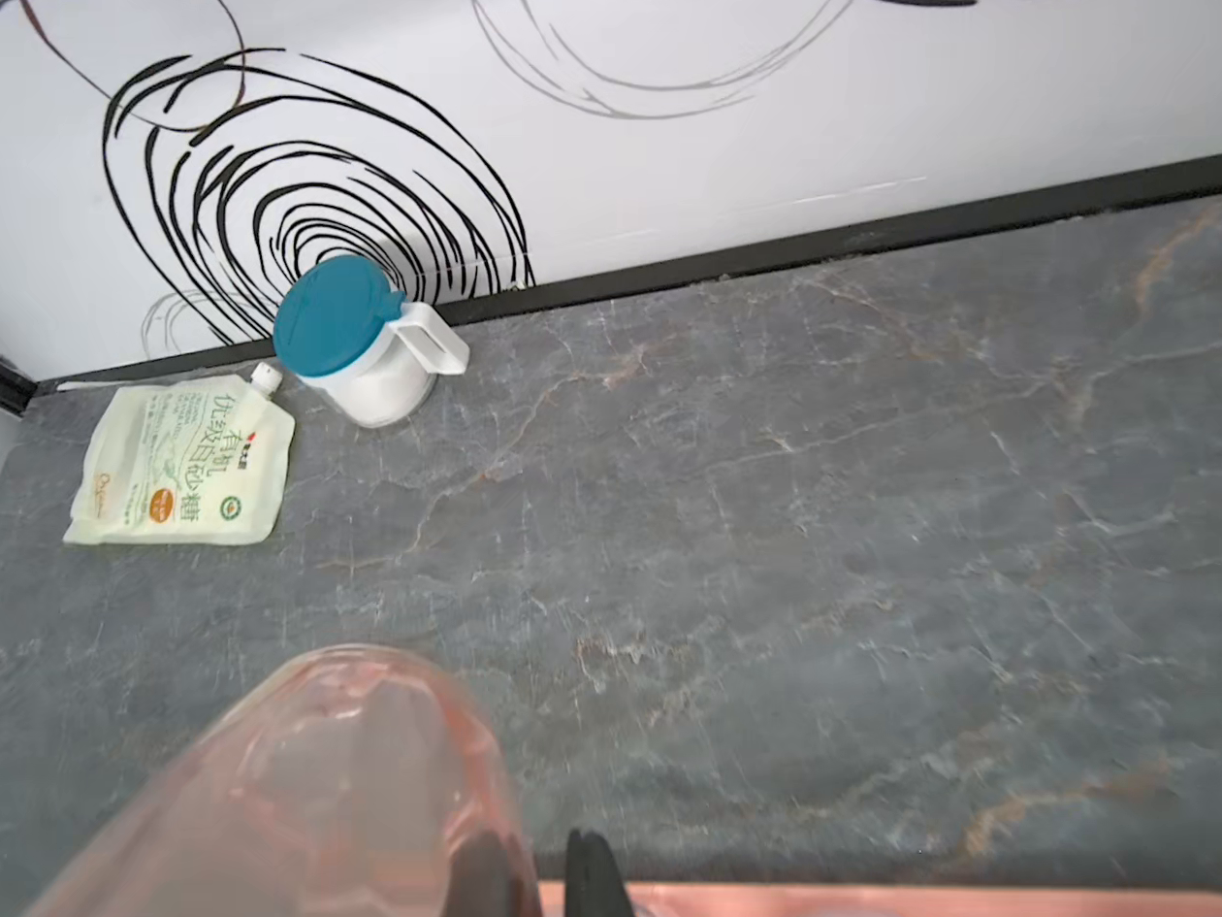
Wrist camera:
If your eyes travel down the frame, which of the teal lid at x=343, y=300 or the pale sugar pouch at x=188, y=445 is the final one they meet?

the pale sugar pouch

For the teal lid at x=343, y=300 to be kept by the crop, which half of the frame should be trimmed off, right or left?

right

